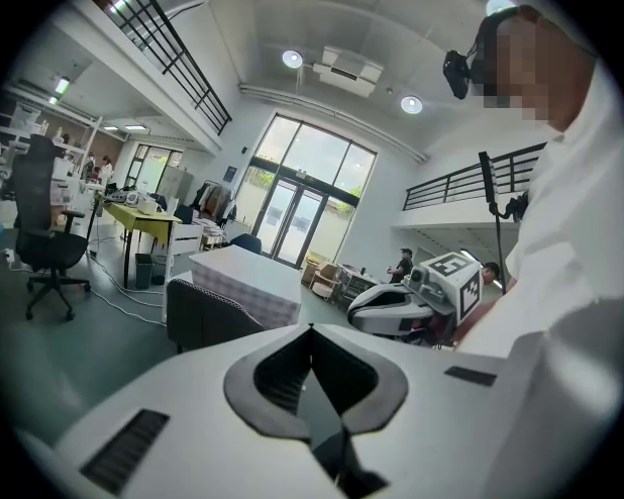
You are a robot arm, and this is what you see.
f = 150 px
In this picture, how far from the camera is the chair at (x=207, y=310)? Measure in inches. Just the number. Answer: 17.1
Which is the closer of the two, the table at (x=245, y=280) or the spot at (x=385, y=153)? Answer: table at (x=245, y=280)
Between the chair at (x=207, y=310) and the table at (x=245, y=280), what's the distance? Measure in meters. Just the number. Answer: 0.367
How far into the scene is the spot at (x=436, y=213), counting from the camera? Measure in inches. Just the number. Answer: 110.3
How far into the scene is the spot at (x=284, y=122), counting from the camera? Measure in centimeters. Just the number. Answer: 381.0
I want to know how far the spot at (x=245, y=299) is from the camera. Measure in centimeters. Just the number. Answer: 77.4
